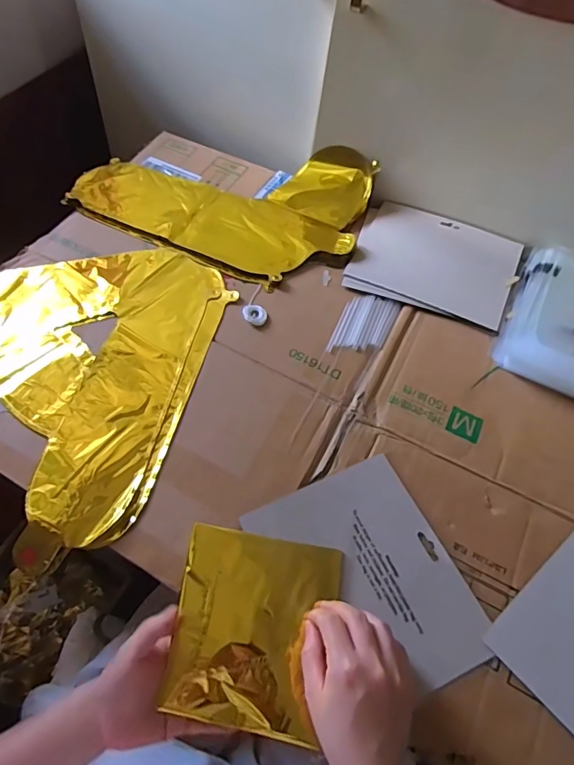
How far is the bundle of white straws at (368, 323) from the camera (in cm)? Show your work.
Edges: (326, 351), (400, 305)
Actual size ≈ 10.7 cm
Size in the image = √((400 - 326)² + (351 - 305)²) = 87 px
Focal length ≈ 480 px
Depth = focal length × actual size / size in the image = 480 × 10.7 / 87 = 59.0 cm
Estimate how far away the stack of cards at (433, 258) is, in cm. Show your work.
Edges: (357, 241), (511, 286)
Actual size ≈ 20.9 cm
Size in the image = √((511 - 357)² + (286 - 241)²) = 160 px
Depth = focal length × actual size / size in the image = 480 × 20.9 / 160 = 62.7 cm
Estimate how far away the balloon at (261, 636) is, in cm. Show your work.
Edges: (273, 538), (236, 729)
Actual size ≈ 17.0 cm
Size in the image = √((273 - 236)² + (729 - 538)²) = 195 px
Depth = focal length × actual size / size in the image = 480 × 17.0 / 195 = 41.8 cm
